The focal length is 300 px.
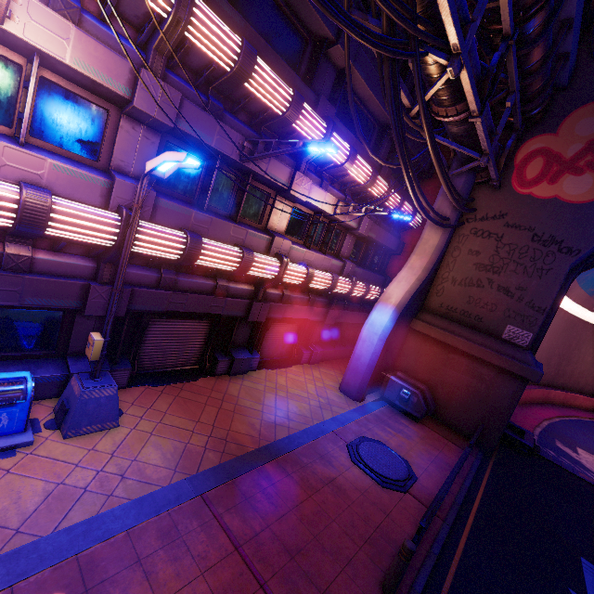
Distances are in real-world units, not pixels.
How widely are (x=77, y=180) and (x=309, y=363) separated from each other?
1175 centimetres

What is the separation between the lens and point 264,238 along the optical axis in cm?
1010

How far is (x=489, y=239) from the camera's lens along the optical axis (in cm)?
1349

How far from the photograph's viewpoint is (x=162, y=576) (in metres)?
4.52

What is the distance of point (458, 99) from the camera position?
8.80 metres

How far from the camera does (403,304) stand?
41.0 ft

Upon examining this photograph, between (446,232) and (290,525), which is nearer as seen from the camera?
(290,525)

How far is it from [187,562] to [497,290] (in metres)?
14.3

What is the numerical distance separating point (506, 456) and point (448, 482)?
8.48m

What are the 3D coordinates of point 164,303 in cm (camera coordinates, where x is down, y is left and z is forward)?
(20, 372, 836)

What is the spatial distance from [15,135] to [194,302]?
517 cm

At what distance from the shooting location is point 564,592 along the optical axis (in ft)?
23.1

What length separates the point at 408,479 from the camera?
28.5 ft

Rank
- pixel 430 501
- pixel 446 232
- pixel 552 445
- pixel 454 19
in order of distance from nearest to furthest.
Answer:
1. pixel 454 19
2. pixel 430 501
3. pixel 446 232
4. pixel 552 445

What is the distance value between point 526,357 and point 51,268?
52.6ft

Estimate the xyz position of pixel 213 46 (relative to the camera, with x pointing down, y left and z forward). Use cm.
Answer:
(-549, 182, 652)

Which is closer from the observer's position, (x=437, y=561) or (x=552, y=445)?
(x=437, y=561)

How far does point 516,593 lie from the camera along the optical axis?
21.5ft

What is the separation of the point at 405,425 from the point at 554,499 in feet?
18.4

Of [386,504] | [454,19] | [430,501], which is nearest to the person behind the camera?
[454,19]

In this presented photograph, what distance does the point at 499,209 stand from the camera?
43.8 feet

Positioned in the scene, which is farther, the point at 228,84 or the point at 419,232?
the point at 419,232

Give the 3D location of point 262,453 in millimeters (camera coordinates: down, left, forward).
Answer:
(4085, 909, 7758)
